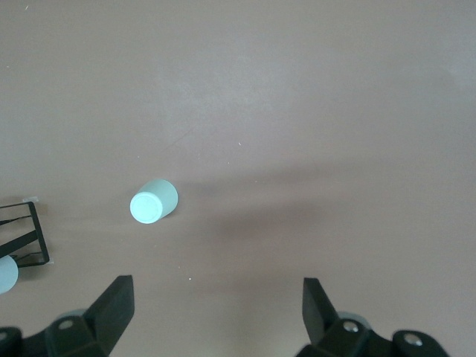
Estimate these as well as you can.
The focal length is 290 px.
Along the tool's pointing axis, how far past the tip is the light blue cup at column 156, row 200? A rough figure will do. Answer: around 327 millimeters
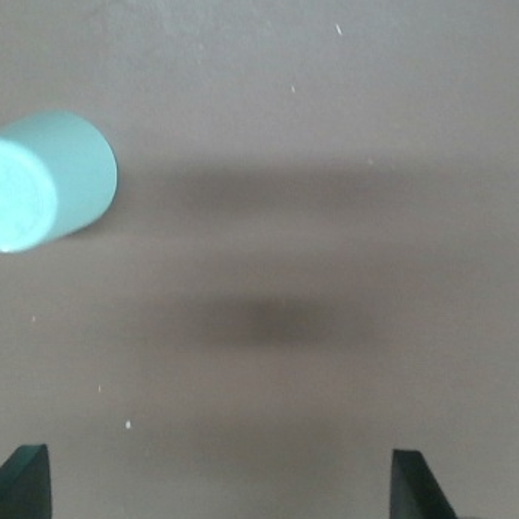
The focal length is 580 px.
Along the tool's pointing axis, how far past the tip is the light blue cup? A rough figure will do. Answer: around 124 millimeters
